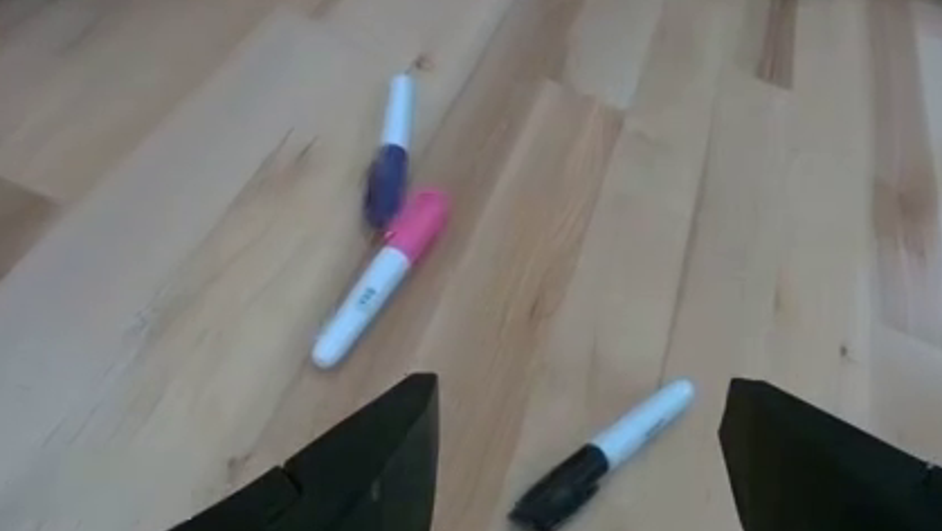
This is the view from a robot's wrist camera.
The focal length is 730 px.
[request] If this photo were flipped top-to-bottom, would the black-capped white marker @ x=563, y=491 appear to the right or left of the pink-capped marker @ x=417, y=223?
[reply] right
[request] Which would a vertical shutter slit moving right-to-left across the frame expose first, the purple-capped marker @ x=387, y=176 or the black-capped white marker @ x=563, y=491?
[reply] the black-capped white marker
[request] If you slide a sheet of paper down over the printed photo from its top edge, which of the pink-capped marker @ x=417, y=223 or the black-capped white marker @ x=563, y=491 gets hidden first?
[reply] the pink-capped marker
[request] Scanning this photo from top to bottom, which of the pink-capped marker @ x=417, y=223 or the black-capped white marker @ x=563, y=491 do you reach last?
[reply] the black-capped white marker
